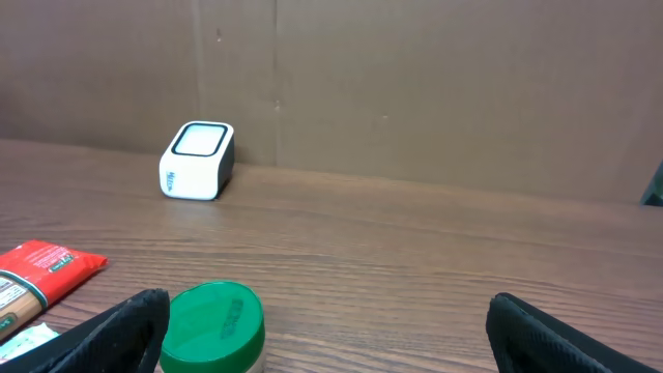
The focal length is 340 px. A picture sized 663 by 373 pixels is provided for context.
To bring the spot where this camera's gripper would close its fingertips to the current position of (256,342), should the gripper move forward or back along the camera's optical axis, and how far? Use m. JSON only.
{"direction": "forward", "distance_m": 0.115}

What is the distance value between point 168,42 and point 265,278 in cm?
46.1

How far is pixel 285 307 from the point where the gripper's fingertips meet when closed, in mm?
258

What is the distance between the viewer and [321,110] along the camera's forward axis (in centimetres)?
59.6

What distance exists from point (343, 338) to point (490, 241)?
0.267m

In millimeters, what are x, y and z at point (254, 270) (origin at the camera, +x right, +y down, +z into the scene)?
(-84, 97, 378)

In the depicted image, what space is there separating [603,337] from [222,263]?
0.398m

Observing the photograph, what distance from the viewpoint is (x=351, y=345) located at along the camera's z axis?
0.297m

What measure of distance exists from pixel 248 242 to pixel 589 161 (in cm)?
57.9

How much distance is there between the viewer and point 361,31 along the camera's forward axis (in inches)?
21.02

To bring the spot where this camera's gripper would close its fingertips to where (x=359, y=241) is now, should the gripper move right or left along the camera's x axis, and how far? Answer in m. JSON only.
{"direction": "right", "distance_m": 0.041}

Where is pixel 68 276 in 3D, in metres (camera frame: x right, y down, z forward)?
(-0.255, 0.089, 0.326)

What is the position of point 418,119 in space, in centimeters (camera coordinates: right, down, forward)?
(15.4, -11.3, 58.0)

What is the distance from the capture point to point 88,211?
18.34 inches

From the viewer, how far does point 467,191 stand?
0.601 m

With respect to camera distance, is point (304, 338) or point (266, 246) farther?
point (266, 246)

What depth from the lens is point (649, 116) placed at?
528 mm

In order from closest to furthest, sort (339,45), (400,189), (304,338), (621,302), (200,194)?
1. (304,338)
2. (621,302)
3. (200,194)
4. (339,45)
5. (400,189)

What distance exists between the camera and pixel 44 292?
0.999 ft

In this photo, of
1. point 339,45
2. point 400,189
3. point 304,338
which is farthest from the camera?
point 400,189

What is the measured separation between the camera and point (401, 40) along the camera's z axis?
532mm

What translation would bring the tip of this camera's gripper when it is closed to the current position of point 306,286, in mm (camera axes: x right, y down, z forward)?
(-24, 74, 266)

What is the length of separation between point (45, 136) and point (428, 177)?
2.593ft

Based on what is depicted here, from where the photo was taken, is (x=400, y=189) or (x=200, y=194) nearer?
(x=200, y=194)

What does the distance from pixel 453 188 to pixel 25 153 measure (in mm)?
809

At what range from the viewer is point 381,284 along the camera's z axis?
1.219ft

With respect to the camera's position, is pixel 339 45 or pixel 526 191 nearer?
pixel 339 45
